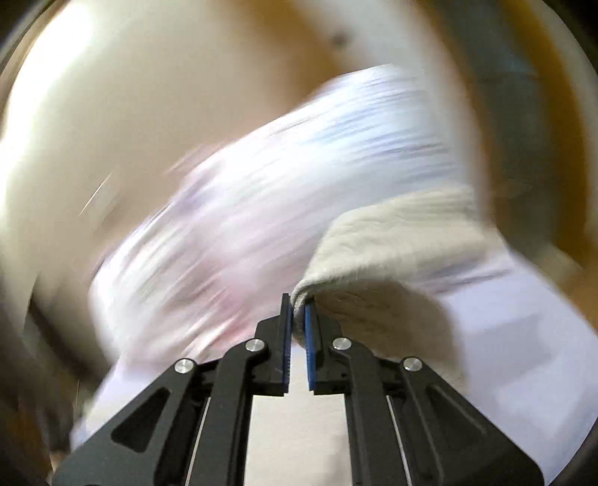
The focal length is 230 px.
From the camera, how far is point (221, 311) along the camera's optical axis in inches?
14.88

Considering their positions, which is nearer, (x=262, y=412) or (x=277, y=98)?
(x=262, y=412)

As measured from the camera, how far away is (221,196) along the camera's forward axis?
346mm

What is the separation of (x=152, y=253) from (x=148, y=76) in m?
0.52

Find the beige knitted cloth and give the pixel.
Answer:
(385, 250)

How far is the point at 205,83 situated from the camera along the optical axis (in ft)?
1.46

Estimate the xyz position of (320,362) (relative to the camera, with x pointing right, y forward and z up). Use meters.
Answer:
(0.007, 0.071, -0.040)

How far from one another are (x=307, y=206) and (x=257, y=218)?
0.242 ft

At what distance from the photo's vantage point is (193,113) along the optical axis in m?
0.47

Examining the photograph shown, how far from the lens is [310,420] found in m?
0.19

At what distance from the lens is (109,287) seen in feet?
1.39

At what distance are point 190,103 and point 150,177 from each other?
0.21 metres

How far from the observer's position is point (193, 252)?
386 mm

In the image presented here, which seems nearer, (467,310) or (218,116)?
(467,310)

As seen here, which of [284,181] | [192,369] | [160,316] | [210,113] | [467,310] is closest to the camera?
[192,369]

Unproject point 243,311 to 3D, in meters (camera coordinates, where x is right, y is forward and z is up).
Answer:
(-0.090, 0.359, -0.109)

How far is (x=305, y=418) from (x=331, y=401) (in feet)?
0.12

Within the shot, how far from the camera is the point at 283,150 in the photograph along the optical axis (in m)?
0.30
